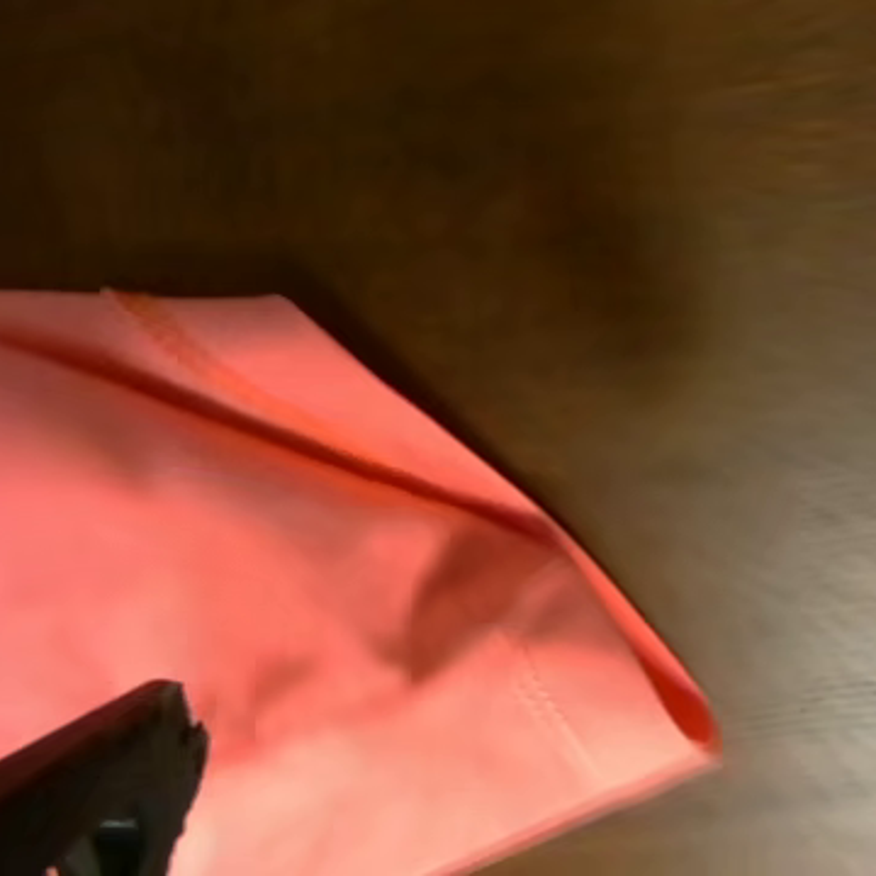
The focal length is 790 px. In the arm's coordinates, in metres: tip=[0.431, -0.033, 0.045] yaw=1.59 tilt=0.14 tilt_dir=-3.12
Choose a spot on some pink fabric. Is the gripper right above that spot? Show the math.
Pink fabric: at (120, 490)
Going straight down, the gripper lands at: (560, 551)
Error right in the image ≈ -0.076 m
Error up in the image ≈ 0.013 m
Image right, in the arm's axes = (cos(yaw), sin(yaw)) = (cos(1.59), sin(1.59)) = (-0.019, 1.000)
Image up, in the arm's axes = (-sin(yaw), cos(yaw)) = (-1.000, -0.019)
Move = error right * image right + error up * image up = -0.076 * (-0.019, 1.000) + 0.013 * (-1.000, -0.019) = (-0.012, -0.076) m
Goal = tip + move = (0.431, -0.033) + (-0.012, -0.076) = (0.419, -0.109) m
Length of the move = sqrt((-0.012)^2 + (-0.076)^2) = 0.077 m
Lined up (within 0.02 m)? 0.077 >= 0.02, so no
